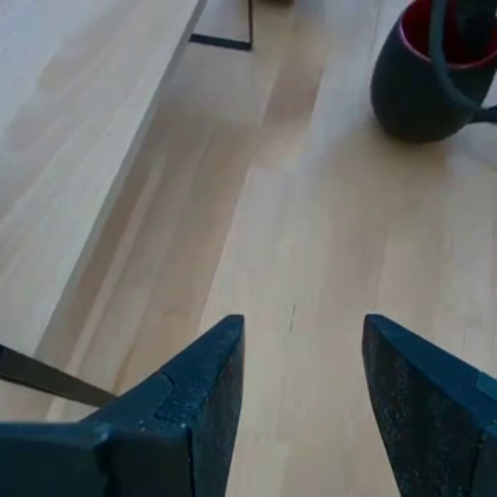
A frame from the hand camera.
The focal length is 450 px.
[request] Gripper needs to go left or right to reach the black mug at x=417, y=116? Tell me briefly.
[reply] The black mug at x=417, y=116 lies to the gripper's right.
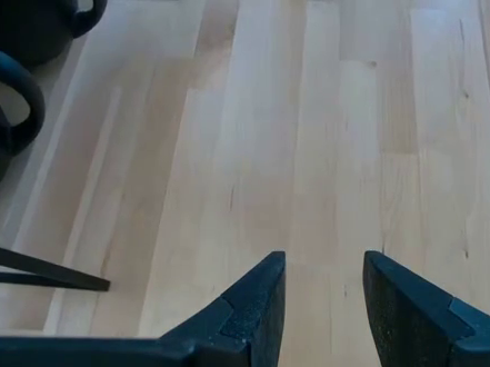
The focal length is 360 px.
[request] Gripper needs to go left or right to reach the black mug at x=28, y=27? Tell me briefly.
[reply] The black mug at x=28, y=27 lies to the gripper's left.
